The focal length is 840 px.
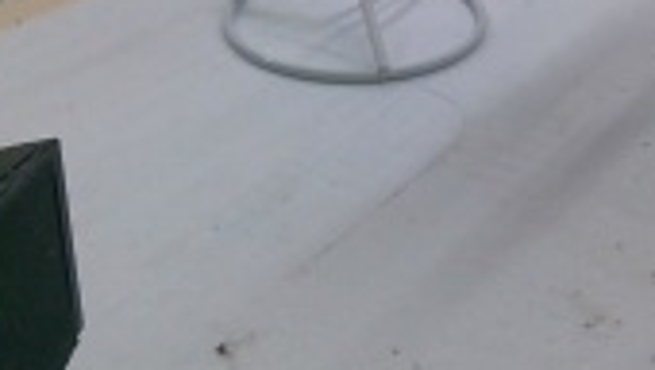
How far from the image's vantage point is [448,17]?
441 millimetres

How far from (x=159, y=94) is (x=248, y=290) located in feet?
0.449

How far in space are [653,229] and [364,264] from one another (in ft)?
0.352

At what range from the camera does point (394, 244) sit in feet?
0.979

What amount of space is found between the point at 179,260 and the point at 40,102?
13.1cm

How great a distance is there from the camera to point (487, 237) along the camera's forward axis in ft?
0.981

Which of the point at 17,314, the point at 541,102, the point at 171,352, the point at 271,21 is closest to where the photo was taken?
the point at 17,314

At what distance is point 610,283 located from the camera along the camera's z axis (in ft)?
0.913

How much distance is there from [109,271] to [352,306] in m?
0.084

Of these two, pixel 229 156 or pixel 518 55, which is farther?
pixel 518 55

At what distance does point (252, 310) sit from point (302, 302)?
16mm

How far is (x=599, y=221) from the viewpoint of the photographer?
30.5 centimetres

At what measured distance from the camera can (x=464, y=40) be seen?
1.374 feet

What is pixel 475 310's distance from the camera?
0.889 ft

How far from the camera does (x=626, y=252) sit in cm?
29.1

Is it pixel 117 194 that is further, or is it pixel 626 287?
pixel 117 194

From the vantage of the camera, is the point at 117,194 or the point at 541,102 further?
the point at 541,102

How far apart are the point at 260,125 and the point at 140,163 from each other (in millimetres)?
53

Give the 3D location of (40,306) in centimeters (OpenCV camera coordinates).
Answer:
(-2.6, 1.1, 8.0)

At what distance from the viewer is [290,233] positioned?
30.5cm

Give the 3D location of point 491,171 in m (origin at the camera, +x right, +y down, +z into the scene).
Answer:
(0.066, -0.006, 0.331)

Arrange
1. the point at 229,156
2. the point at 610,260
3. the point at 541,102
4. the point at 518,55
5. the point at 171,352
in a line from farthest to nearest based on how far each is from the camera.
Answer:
the point at 518,55, the point at 541,102, the point at 229,156, the point at 610,260, the point at 171,352

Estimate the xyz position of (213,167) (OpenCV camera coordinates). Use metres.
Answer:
(-0.045, -0.007, 0.338)
